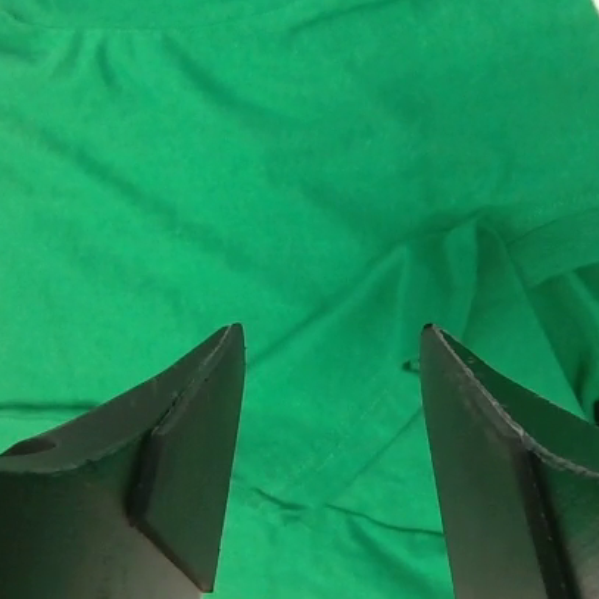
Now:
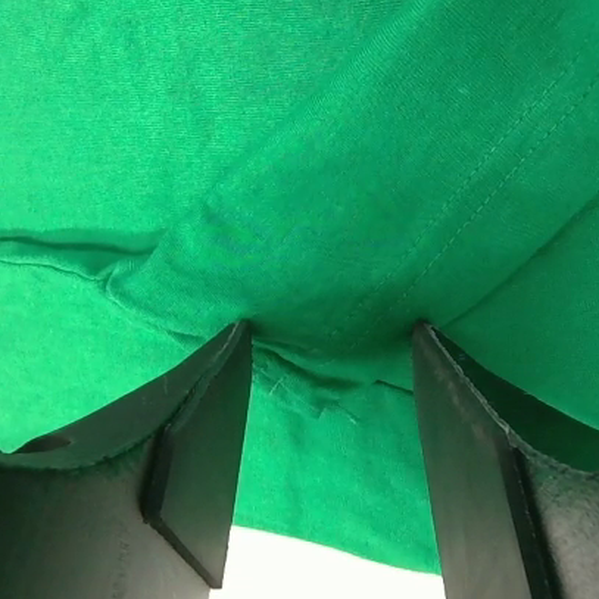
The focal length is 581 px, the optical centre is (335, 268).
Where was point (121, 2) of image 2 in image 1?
[171, 281]
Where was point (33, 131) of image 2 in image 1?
[106, 343]
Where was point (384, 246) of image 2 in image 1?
[321, 421]
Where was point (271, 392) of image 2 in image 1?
[256, 510]
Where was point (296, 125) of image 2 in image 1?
[271, 355]
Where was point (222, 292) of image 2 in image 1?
hidden
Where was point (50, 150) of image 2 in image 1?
[117, 354]
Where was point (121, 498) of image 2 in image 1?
on the gripper
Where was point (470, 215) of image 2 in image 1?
[366, 407]
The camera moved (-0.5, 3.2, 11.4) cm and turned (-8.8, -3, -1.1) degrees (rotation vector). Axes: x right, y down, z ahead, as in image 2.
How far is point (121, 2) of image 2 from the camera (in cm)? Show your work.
Match in image 1: (171, 281)
Lens distortion: small
Corrected for the turn = (171, 281) rotated by (8.8, 3, 1.1) degrees = (203, 189)
Shift in y = 189 - 2 = 187 px
Pixels from centre = 189 - 268 = -79 px
Depth = (focal length × move down - pixels from centre × move ahead) / shift = (581 × 3.2 - (-79) × 11.4) / 187 = (1859.2 - (-900.6)) / 187 = 2759.8 / 187 = 14.8 cm
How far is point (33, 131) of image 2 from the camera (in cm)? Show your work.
Match in image 1: (106, 343)
Lens distortion: small
Corrected for the turn = (106, 343) rotated by (8.8, 3, 1.1) degrees = (142, 249)
Shift in y = 249 - 131 = 118 px
Pixels from centre = 249 - 268 = -19 px
Depth = (focal length × move down - pixels from centre × move ahead) / shift = (581 × 3.2 - (-19) × 11.4) / 118 = (1859.2 - (-216.6)) / 118 = 2075.8 / 118 = 17.6 cm
